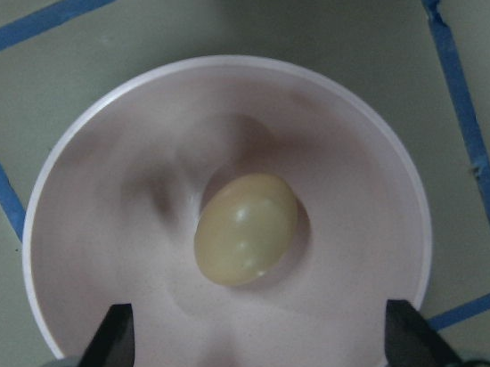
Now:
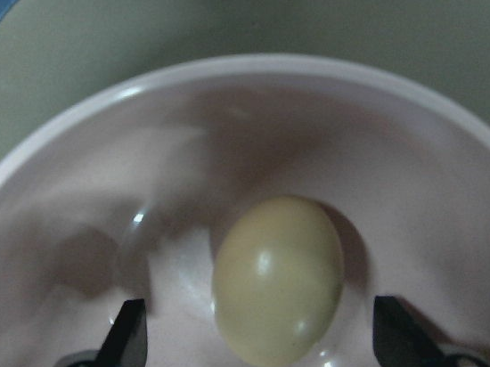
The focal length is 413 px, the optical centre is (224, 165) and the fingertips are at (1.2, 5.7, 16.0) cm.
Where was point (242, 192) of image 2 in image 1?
[245, 167]
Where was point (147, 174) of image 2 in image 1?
[190, 126]
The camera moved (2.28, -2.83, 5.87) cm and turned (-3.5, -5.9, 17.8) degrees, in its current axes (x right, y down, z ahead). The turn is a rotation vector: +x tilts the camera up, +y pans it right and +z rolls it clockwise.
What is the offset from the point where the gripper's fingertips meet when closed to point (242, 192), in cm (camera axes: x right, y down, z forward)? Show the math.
In image 1: (245, 167)
Lens distortion: small
With the camera's turn undone = (245, 167) rotated by (3.5, 5.9, -17.8) degrees = (283, 129)
Shift in y = 129 - 192 = -63 px
Pixels from centre = 129 - 165 = -36 px
Depth = (focal length · move down - pixels from centre · move ahead) / shift = (413 · (-2.83) - (-36) · 5.87) / (-63) = (-1168.79 - (-211.32)) / (-63) = -957.47 / (-63) = 15.2 cm
Right of the camera = (x - centre x) · depth / focal length = (242 - 224) · 15.2 / 413 = 0.7 cm
Down from the camera = (y - centre y) · depth / focal length = (192 - 165) · 15.2 / 413 = 1.0 cm
Offset = (right, down, depth) - fingertips = (0.7, 1.0, 15.2) - (1.2, 5.7, 16.0) = (-0.5, -4.7, -0.8) cm
Between the fingers? no
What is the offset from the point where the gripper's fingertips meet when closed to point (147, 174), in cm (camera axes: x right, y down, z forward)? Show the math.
In image 1: (190, 126)
Lens distortion: small
With the camera's turn undone = (190, 126) rotated by (3.5, 5.9, -17.8) degrees = (218, 107)
Shift in x = 218 - 147 = 71 px
Pixels from centre = 218 - 224 = -6 px
Depth = (focal length · move right - pixels from centre · move ahead) / shift = (413 · 2.28 - (-6) · 5.87) / 71 = (941.64 - (-35.22)) / 71 = 976.86 / 71 = 13.8 cm
Right of the camera = (x - centre x) · depth / focal length = (147 - 224) · 13.8 / 413 = -2.6 cm
Down from the camera = (y - centre y) · depth / focal length = (174 - 165) · 13.8 / 413 = 0.3 cm
Offset = (right, down, depth) - fingertips = (-2.6, 0.3, 13.8) - (1.2, 5.7, 16.0) = (-3.8, -5.4, -2.2) cm
Between the fingers? no
